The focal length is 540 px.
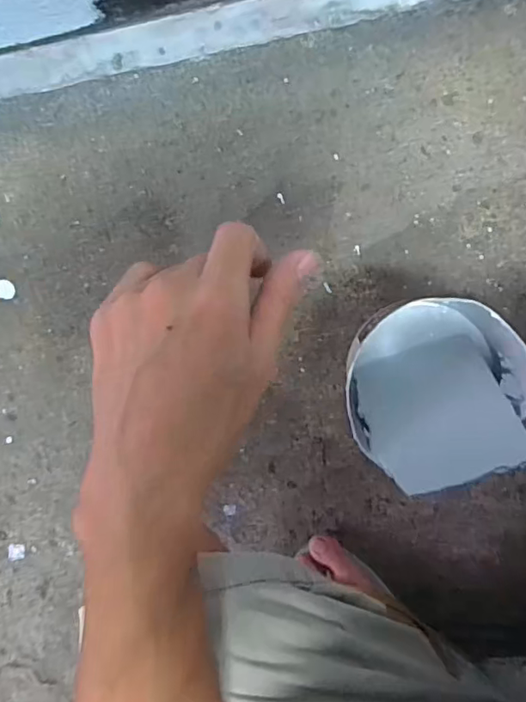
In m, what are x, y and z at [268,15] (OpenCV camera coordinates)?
(0.007, -0.413, 0.640)

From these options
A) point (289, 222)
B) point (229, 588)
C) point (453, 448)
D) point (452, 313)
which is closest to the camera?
point (229, 588)

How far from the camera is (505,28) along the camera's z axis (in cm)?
57.2

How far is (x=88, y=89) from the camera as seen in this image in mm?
661

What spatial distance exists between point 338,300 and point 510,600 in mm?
401

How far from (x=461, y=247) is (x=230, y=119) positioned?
0.310 m

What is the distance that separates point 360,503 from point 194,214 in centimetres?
40.0

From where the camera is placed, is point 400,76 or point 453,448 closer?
point 453,448

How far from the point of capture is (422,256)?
61.0 centimetres

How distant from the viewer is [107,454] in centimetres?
22.1

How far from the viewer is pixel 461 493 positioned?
24.45 inches

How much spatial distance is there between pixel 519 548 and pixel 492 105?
50.4cm

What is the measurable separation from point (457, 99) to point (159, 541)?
1.891ft

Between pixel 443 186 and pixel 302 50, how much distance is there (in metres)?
0.230

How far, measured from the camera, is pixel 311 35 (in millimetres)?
608

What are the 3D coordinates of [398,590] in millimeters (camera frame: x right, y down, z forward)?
(166, 292, 671)

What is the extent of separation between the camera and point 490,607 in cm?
63.8

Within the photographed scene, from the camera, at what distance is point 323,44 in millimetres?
607

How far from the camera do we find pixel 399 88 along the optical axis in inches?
23.58

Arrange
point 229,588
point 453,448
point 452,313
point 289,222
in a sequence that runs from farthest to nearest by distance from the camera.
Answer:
point 289,222 > point 452,313 > point 453,448 > point 229,588

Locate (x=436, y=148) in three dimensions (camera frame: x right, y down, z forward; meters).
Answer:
(0.197, -0.231, 0.595)

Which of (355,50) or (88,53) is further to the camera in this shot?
(88,53)
